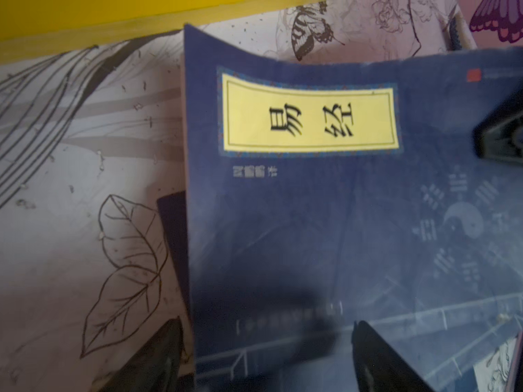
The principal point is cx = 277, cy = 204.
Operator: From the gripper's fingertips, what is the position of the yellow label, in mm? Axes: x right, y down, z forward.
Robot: 5, -88, 18
